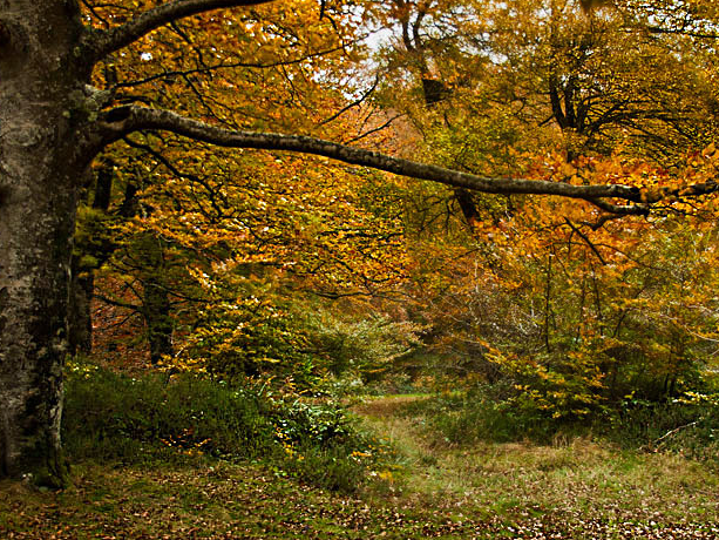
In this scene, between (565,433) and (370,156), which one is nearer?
(370,156)

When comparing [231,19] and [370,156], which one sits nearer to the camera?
[370,156]

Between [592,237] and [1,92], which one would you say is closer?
[1,92]

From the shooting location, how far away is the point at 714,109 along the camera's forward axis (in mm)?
13832

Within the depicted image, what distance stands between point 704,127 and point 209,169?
451 inches

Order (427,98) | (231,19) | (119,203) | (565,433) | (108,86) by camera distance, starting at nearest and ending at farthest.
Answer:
(231,19)
(108,86)
(119,203)
(565,433)
(427,98)

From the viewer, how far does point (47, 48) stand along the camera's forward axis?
16.1 ft

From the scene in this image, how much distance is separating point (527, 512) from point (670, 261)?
652 centimetres

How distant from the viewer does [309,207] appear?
8.23 meters

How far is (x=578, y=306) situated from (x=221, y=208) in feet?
27.8

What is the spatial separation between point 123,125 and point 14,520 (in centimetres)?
284

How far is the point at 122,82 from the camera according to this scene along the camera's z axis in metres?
7.15

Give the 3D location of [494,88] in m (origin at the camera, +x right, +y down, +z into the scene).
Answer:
(3.27, -4.38, 15.32)

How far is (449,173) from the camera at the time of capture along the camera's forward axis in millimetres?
4422

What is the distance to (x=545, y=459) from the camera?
430 inches

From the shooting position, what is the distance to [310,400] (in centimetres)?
960

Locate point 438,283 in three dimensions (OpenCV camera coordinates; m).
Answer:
(1.74, 0.28, 14.21)

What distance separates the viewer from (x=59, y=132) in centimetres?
493

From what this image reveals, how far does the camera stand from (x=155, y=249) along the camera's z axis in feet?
30.8

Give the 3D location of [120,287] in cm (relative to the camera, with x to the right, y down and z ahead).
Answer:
(-440, 30, 1224)

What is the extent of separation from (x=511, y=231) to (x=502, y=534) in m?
6.46

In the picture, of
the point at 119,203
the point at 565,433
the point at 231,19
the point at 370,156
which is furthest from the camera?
the point at 565,433

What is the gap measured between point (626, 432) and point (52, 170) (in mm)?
10942
